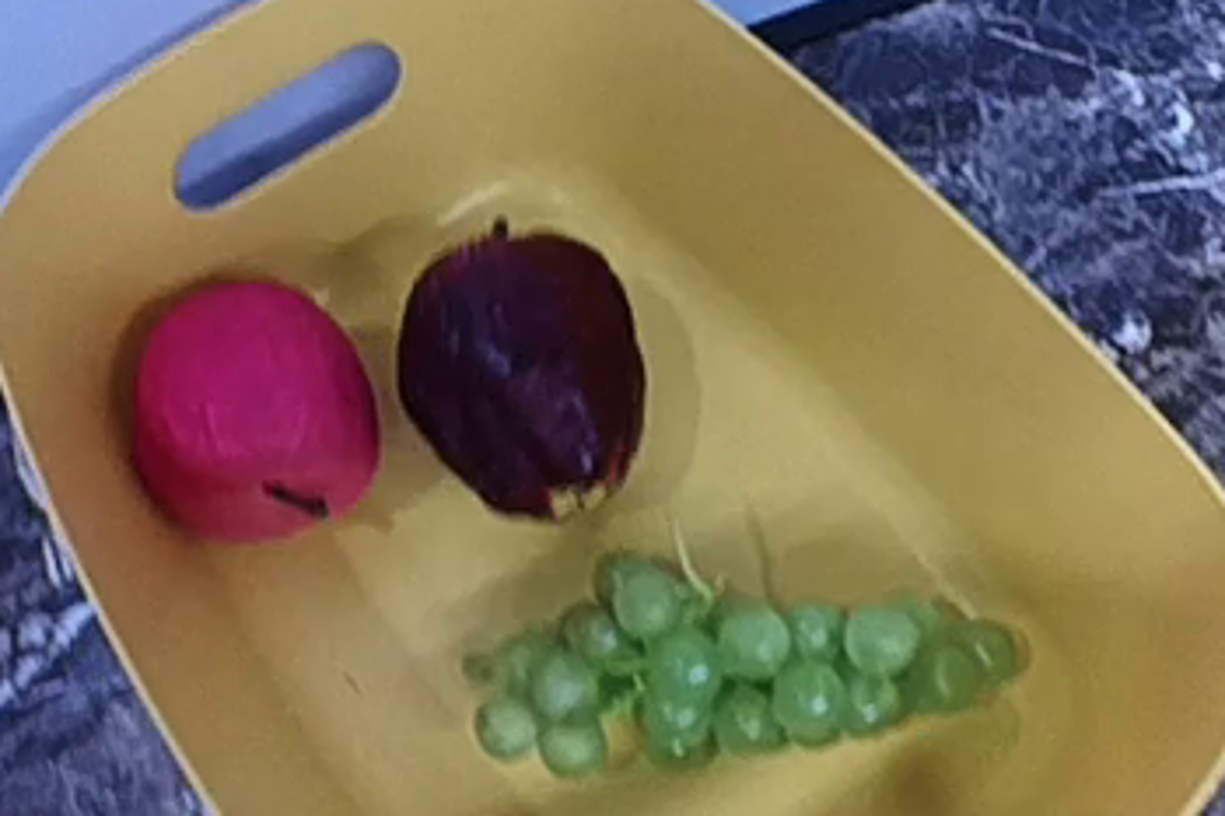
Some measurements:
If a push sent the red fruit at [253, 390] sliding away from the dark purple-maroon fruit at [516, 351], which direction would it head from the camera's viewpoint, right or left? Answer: left
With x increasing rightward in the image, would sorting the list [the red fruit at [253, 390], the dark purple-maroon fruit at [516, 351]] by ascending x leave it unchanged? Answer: yes
